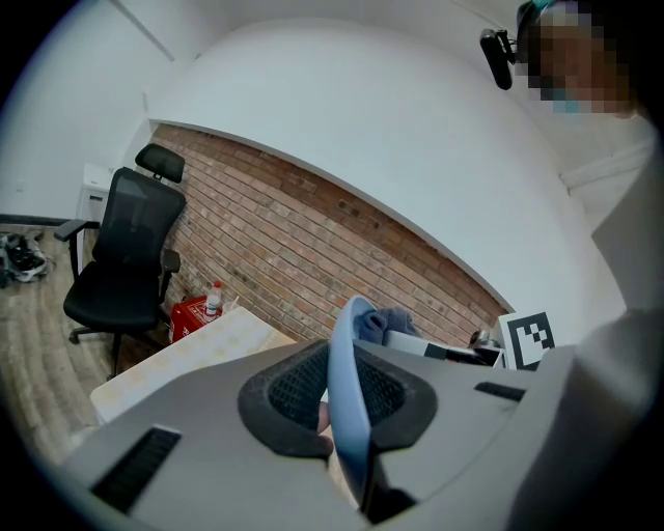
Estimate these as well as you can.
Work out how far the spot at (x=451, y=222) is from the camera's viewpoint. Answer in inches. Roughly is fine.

23 inches

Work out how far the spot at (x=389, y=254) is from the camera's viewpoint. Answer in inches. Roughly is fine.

30 inches

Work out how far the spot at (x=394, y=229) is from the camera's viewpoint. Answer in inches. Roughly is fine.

29 inches

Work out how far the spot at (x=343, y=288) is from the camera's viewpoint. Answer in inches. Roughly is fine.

30 inches

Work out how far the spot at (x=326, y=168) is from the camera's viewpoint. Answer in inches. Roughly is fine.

24 inches

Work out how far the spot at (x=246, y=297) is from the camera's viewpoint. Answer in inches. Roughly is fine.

32 inches

